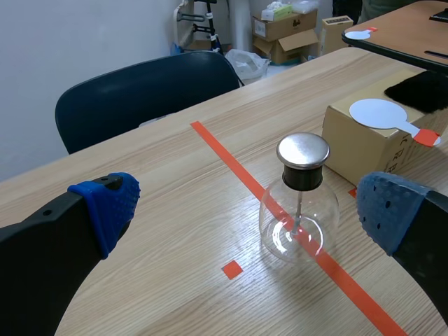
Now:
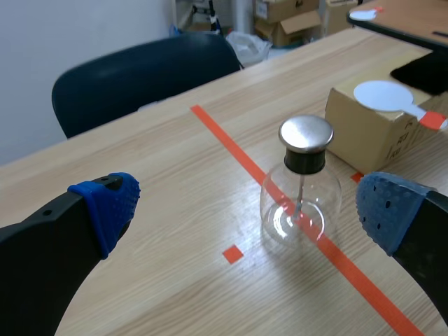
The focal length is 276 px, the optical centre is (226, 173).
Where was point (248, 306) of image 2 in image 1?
[247, 322]
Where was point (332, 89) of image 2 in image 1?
[329, 106]
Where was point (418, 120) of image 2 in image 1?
[413, 137]
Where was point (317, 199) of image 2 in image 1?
[315, 215]
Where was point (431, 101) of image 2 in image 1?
[424, 119]
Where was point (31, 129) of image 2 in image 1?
[32, 144]
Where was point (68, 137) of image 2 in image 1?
[70, 153]
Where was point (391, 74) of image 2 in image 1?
[385, 92]
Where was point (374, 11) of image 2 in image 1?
[368, 31]
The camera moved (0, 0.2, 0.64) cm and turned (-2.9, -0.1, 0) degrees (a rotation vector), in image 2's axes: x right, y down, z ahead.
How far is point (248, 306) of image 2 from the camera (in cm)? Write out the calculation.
Match in image 1: (247, 322)
Lens distortion: small
Without the rotation = (247, 322) rotated by (2.9, 0.1, 0) degrees = (247, 304)
Parallax in y = 304 − 306 = -2 px, too small to triangulate
Estimated depth ≈ 29.9 cm
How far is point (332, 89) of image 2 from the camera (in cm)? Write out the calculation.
Match in image 1: (329, 106)
Lens distortion: small
Without the rotation = (329, 106) rotated by (2.9, 0.1, 0) degrees = (331, 91)
Parallax in y = 91 − 89 = 2 px, too small to triangulate
Estimated depth ≈ 37.8 cm
